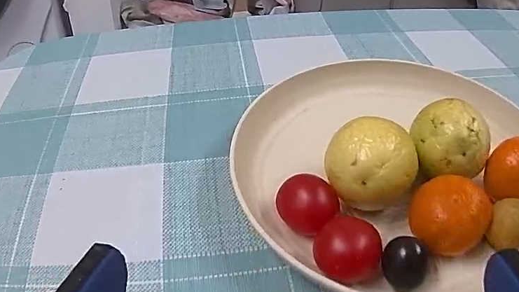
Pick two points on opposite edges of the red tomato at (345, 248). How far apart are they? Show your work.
True size ~ 3.0 cm
Opposite edges: (315, 238), (380, 260)
Apparent size = sqrt((380 - 315)**2 + (260 - 238)**2) = 69 px
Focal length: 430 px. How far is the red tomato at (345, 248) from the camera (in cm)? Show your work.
Distance = focal length * true size / apparent size = 430 * 3.0 / 69 = 18.7 cm
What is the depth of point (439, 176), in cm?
20.8
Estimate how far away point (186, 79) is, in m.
0.332
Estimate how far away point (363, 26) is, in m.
0.419
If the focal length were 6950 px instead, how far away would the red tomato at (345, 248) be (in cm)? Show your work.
Distance = focal length * true size / apparent size = 6950 * 3.0 / 69 = 302.2 cm
